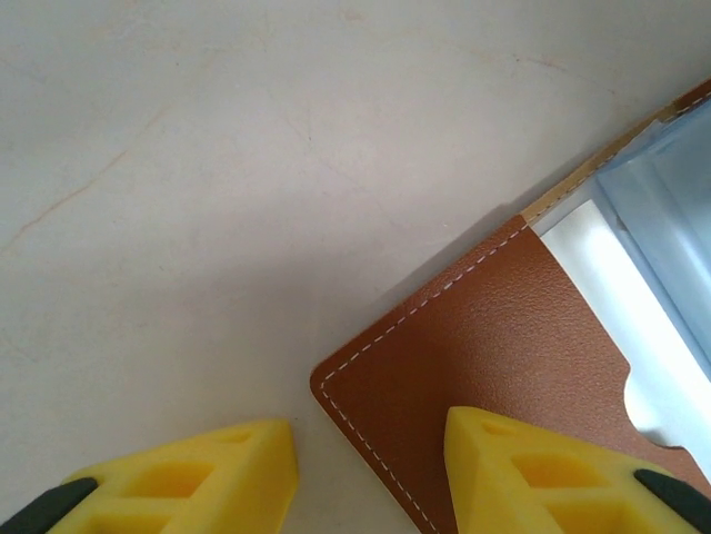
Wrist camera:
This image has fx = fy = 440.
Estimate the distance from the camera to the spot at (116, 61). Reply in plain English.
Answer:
The range from the camera to the spot at (116, 61) is 3.3 in.
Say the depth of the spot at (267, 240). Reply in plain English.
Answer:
The range from the camera to the spot at (267, 240) is 3.5 in.
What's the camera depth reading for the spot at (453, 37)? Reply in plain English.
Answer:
The spot at (453, 37) has a depth from the camera of 3.7 in.
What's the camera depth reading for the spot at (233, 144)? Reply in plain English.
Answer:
Seen from the camera, the spot at (233, 144) lies at a depth of 3.4 in.
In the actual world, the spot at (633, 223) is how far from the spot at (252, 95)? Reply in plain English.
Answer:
In the real scene, the spot at (633, 223) and the spot at (252, 95) are separated by 3.4 in, point to point.
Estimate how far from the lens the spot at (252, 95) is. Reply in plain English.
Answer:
The distance between the lens and the spot at (252, 95) is 3.4 in.
